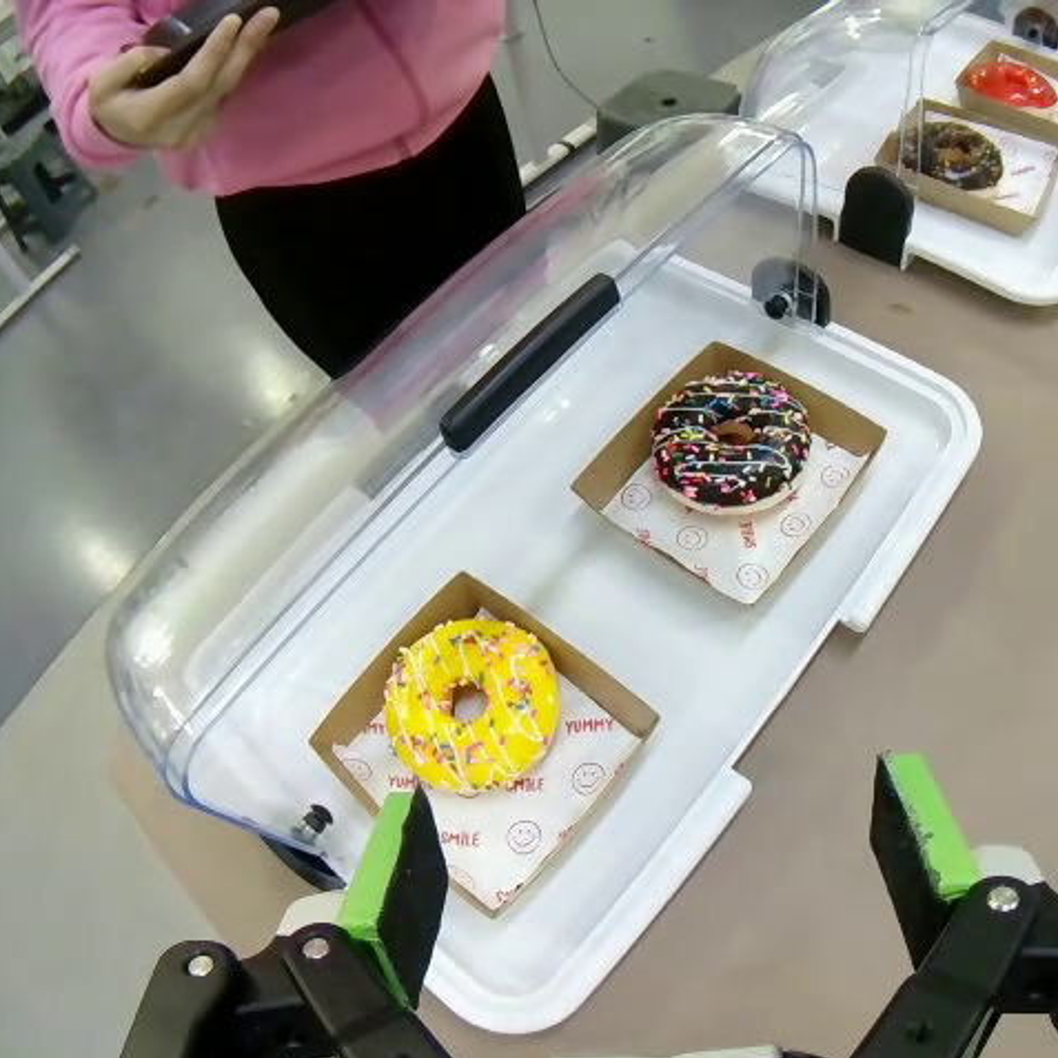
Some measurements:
[request] 0.2 meters of clearance, enough for the sprinkled chocolate donut near (x=733, y=433)? Write 1 for yes and 0 for no.
[reply] 1
[request] In this picture, how far from the camera is the sprinkled chocolate donut near (x=733, y=433)? Use meters. Number only.
[reply] 0.456
